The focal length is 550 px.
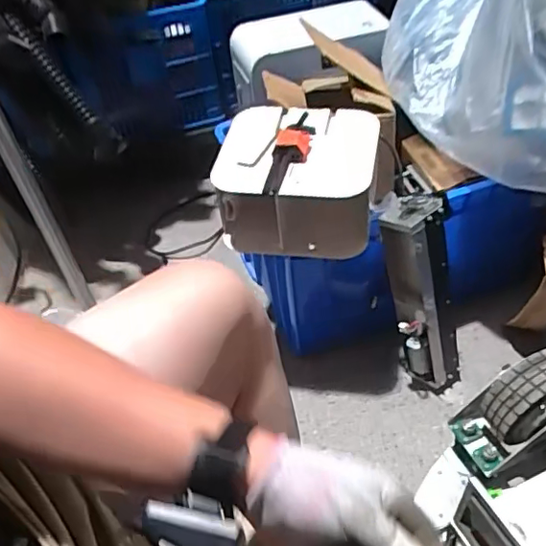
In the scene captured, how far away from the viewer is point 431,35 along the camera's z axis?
1162mm

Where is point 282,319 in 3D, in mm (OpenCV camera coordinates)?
(27, 119, 1275)

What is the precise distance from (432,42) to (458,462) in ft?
2.61

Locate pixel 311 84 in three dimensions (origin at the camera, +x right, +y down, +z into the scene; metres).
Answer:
(0.090, -0.362, 1.308)

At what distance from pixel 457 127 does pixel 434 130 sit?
0.328 feet

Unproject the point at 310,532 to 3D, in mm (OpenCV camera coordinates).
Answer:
(25, 175, 340)

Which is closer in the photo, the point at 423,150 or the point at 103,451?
the point at 103,451

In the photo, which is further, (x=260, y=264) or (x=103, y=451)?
(x=260, y=264)

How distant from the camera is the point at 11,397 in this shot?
36.3cm

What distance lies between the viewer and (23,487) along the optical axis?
0.45 m

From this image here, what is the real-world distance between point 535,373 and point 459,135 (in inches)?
21.58

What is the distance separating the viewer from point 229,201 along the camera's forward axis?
93.5cm

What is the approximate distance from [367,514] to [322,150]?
704 millimetres

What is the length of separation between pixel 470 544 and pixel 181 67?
52.55 inches

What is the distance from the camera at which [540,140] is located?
0.94 metres

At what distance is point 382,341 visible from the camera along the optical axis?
3.840 ft

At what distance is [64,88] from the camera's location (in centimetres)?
119.9

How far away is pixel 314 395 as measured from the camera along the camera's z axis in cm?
107.4

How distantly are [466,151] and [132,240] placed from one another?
0.85m

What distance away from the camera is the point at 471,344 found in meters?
1.15
